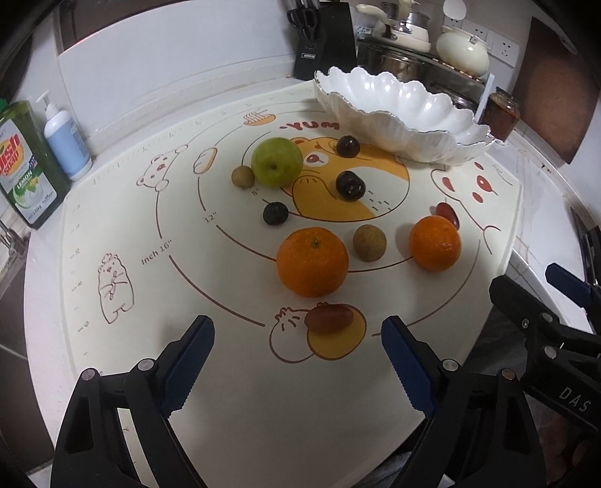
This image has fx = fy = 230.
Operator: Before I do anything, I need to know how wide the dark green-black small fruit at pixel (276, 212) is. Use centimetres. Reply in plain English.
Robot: The physical width of the dark green-black small fruit at pixel (276, 212) comes out to 2.1 cm.
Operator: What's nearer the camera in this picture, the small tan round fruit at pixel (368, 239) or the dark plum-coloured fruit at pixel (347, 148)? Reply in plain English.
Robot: Of the small tan round fruit at pixel (368, 239) and the dark plum-coloured fruit at pixel (347, 148), the shallower in depth is the small tan round fruit.
